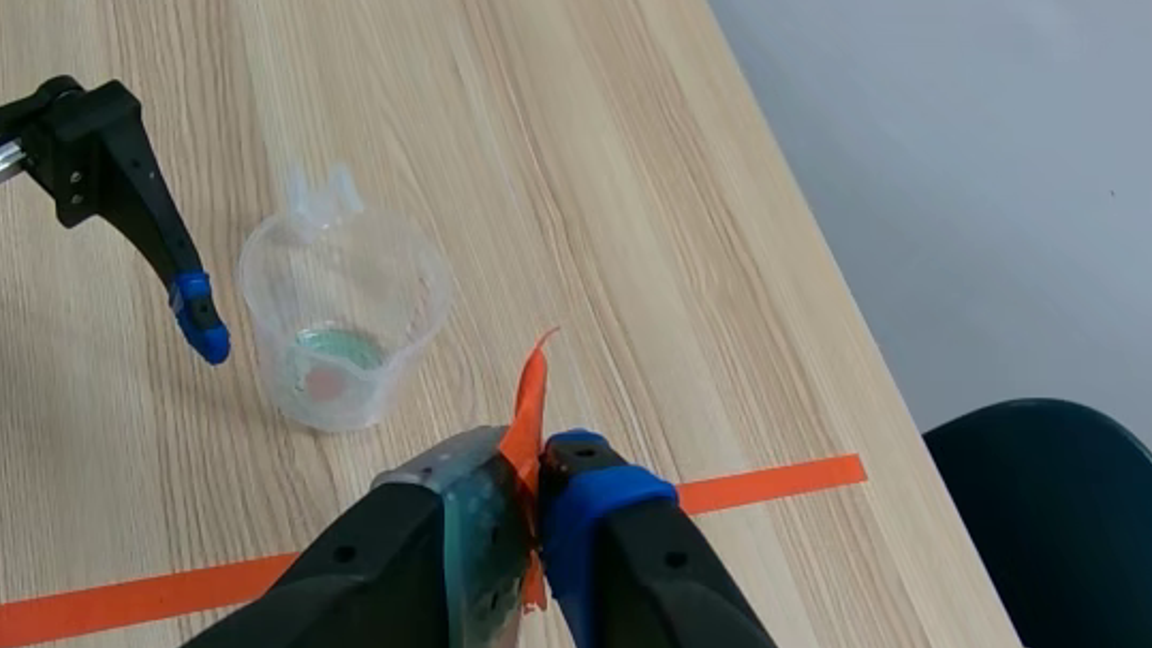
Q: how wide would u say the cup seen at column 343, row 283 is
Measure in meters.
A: That'd be about 0.094 meters.
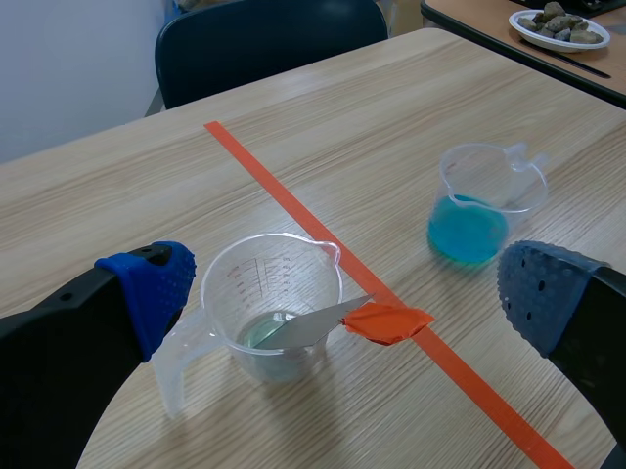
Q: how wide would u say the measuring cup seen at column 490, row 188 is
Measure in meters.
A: That'd be about 0.079 meters.
